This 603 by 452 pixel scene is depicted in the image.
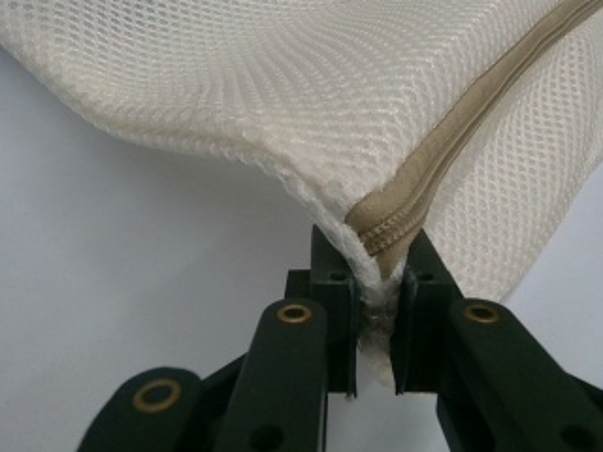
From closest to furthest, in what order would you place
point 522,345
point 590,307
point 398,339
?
point 522,345 < point 398,339 < point 590,307

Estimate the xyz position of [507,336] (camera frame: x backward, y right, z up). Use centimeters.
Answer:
(-6.2, 3.2, -1.7)

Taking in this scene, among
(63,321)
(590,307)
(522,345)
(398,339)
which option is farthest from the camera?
(590,307)

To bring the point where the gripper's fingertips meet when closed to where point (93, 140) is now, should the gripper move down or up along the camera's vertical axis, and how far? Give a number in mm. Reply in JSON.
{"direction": "up", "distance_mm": 38}

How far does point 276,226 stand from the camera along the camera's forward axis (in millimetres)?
138

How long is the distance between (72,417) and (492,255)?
12.4 centimetres

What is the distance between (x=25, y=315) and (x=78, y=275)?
0.016 metres

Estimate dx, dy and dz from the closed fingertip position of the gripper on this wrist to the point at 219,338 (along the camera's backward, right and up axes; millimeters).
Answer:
(-9, -40, -26)

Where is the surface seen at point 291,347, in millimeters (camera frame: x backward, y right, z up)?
(-62, -1, -18)

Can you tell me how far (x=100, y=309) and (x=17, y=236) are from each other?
34 mm

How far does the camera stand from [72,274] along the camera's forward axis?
12.2cm

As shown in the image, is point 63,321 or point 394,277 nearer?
point 394,277

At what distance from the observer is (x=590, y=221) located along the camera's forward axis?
7.12 inches

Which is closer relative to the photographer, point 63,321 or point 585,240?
point 63,321

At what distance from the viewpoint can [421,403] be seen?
0.376 feet

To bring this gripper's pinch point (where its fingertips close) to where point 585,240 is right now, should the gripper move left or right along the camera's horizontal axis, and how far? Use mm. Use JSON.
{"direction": "right", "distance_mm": 111}

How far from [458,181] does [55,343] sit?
4.95 inches

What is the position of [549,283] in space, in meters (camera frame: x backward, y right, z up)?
(-0.160, 0.101, -0.023)

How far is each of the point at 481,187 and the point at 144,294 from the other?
0.110 meters

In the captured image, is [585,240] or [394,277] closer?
[394,277]

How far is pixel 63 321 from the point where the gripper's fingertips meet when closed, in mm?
83

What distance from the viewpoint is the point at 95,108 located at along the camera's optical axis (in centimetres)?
10.8

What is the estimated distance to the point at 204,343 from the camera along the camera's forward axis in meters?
0.120

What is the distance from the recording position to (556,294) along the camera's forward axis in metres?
0.158

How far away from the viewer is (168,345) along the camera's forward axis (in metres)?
0.117

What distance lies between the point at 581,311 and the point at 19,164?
21.0cm

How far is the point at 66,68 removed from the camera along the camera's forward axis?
0.384 ft
